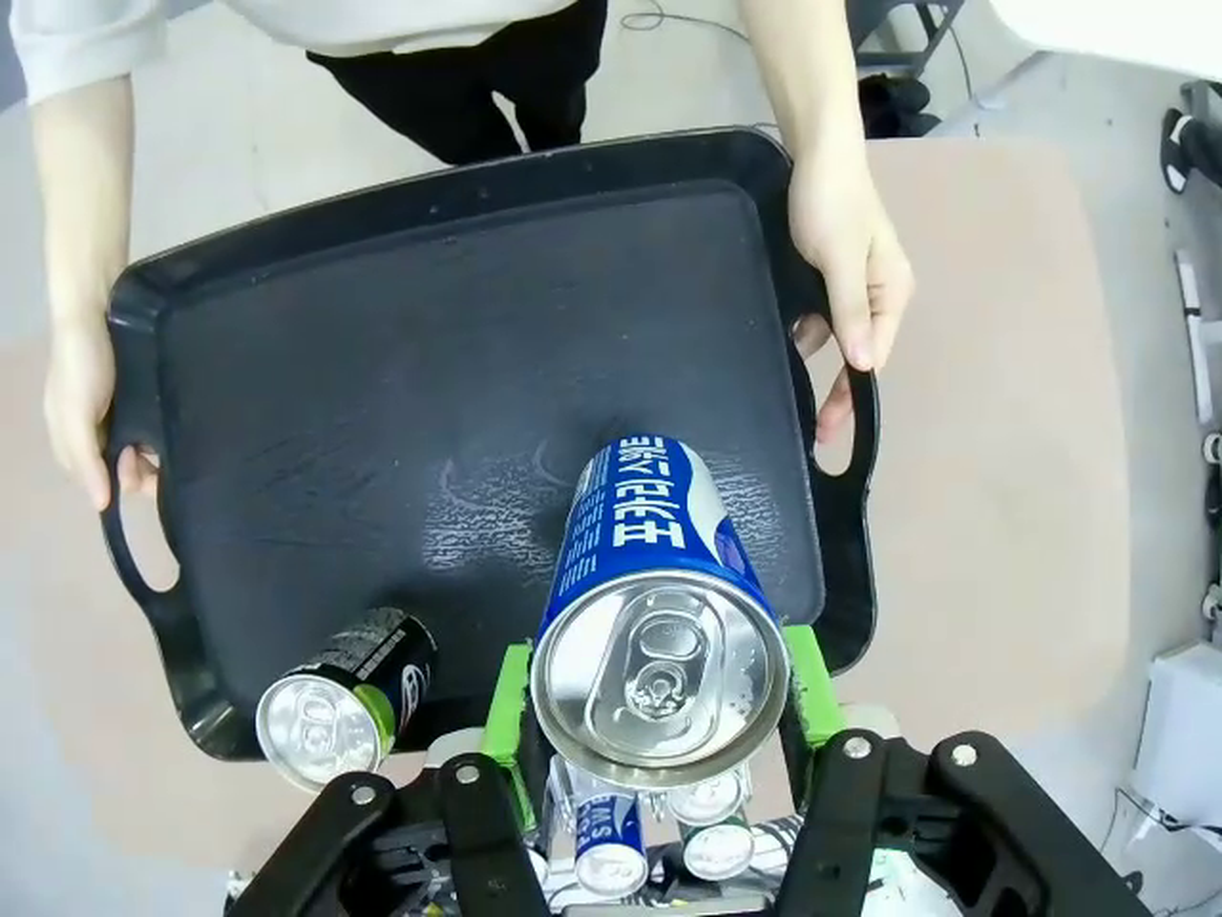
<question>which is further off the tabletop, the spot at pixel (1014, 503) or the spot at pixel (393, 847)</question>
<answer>the spot at pixel (393, 847)</answer>
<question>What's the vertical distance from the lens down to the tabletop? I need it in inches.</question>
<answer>21.4 inches</answer>
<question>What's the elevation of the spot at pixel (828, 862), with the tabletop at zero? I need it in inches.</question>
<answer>18.3 inches</answer>
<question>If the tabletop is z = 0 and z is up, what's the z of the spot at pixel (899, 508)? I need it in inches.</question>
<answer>0.0 inches</answer>
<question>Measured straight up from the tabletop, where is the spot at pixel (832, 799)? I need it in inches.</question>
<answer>17.8 inches</answer>
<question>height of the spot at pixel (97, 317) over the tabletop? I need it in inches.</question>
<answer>9.2 inches</answer>
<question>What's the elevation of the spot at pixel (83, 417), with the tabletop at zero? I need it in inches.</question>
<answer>9.7 inches</answer>
